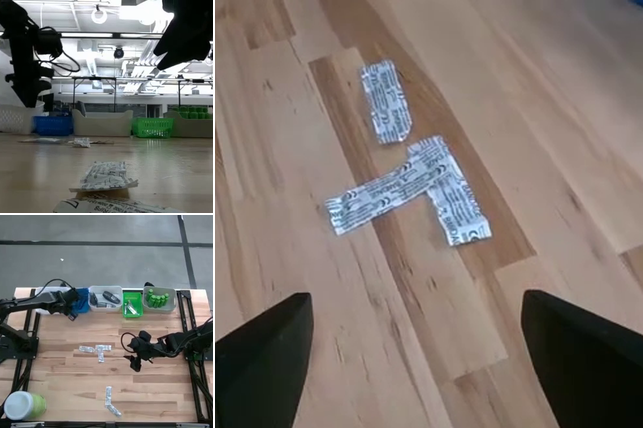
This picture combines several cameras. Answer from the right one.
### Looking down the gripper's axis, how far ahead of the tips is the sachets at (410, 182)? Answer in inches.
Roughly 7.5 inches.

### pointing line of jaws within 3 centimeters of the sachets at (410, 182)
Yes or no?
yes

